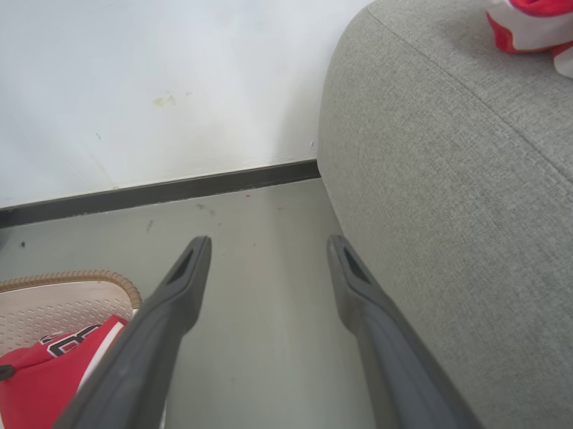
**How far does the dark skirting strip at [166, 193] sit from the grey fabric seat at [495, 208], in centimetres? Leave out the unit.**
56

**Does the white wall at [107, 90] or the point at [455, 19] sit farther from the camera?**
white wall at [107, 90]

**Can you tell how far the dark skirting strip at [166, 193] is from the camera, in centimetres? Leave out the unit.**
58

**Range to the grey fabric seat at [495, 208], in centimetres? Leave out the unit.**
16

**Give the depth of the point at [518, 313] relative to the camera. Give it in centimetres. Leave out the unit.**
14

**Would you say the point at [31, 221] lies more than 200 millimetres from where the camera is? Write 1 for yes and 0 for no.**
1

